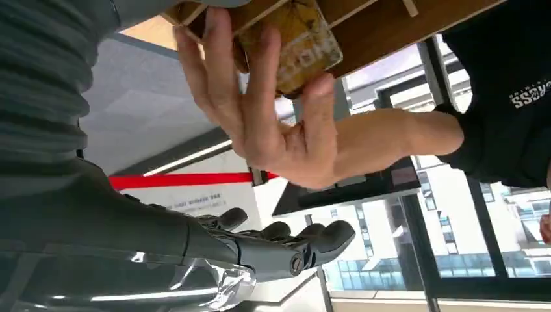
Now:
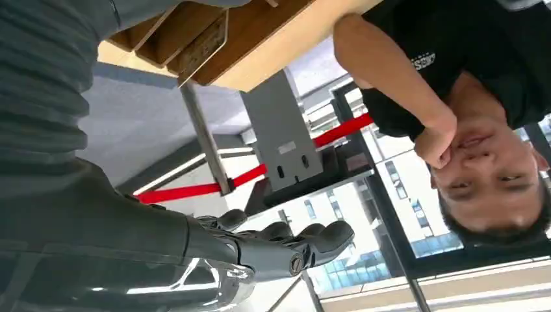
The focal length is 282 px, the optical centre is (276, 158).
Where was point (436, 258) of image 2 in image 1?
[462, 281]
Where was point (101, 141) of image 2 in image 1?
[142, 112]
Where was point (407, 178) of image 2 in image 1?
[439, 191]
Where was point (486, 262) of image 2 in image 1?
[518, 295]
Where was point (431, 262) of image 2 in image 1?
[455, 283]
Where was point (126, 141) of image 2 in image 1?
[165, 115]
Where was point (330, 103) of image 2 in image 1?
[373, 102]
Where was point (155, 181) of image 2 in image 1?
[187, 156]
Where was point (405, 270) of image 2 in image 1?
[425, 285]
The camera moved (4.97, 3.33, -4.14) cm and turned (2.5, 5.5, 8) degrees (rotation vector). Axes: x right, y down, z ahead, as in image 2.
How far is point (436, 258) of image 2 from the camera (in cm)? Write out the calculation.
In image 1: (462, 281)
Lens distortion: small
Without the rotation = (462, 281) rotated by (-2.5, -5.5, -8) degrees = (443, 264)
Parallax in x = 443 - 436 = 7 px, too small to triangulate
Estimated depth ~ 302.4 cm
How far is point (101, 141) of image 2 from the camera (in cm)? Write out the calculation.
In image 1: (142, 112)
Lens distortion: small
Without the rotation = (142, 112) rotated by (-2.5, -5.5, -8) degrees = (103, 144)
Parallax in y = 144 - 141 = 3 px, too small to triangulate
Estimated depth ~ 246.5 cm
